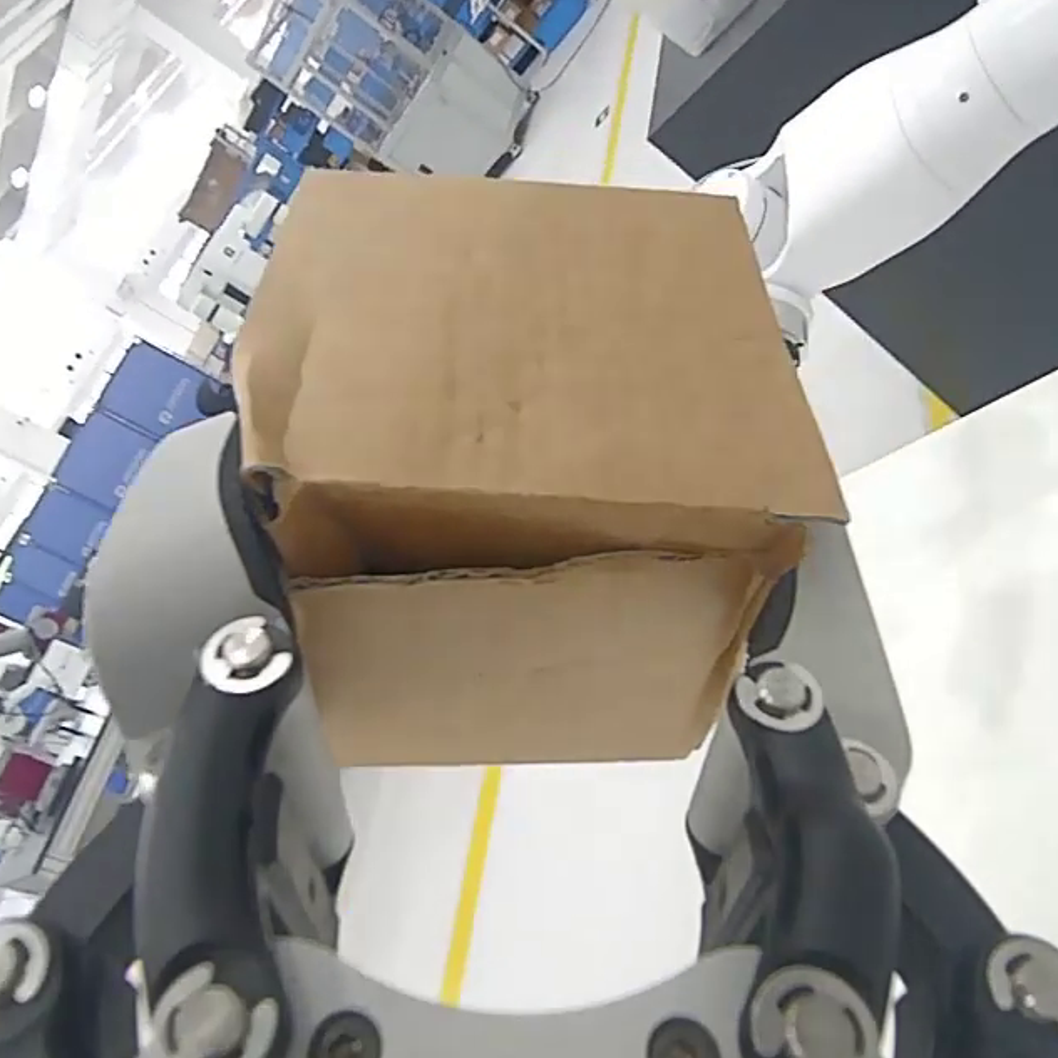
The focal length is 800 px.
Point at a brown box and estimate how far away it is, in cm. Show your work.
Pixel: (536, 451)
Edge pixels: (247, 471), (828, 458)
Apparent size = sqrt((828 - 247)^2 + (471 - 458)^2) = 581 px
Physical size: about 7.5 cm
Distance = focal length * physical size / apparent size = 800 * 7.5 / 581 = 10.3 cm
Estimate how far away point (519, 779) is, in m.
2.223
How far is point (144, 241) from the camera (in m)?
7.512
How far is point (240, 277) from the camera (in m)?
4.700
